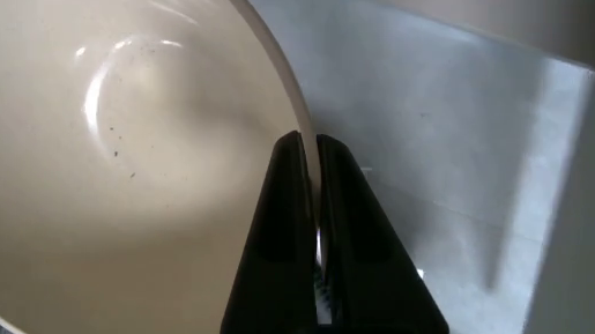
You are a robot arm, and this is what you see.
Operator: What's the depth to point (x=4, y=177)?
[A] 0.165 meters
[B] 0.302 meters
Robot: A
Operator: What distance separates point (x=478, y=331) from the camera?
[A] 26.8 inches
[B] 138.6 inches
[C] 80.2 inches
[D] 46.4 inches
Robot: A
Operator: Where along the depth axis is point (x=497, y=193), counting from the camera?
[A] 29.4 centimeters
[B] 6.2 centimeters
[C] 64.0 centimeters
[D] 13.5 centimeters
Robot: C
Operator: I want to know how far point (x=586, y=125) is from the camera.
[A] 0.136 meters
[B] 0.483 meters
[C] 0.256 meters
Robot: B
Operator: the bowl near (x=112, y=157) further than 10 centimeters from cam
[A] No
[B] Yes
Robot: B
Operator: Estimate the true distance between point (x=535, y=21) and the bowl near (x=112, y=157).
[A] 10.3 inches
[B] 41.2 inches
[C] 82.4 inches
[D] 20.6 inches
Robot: D
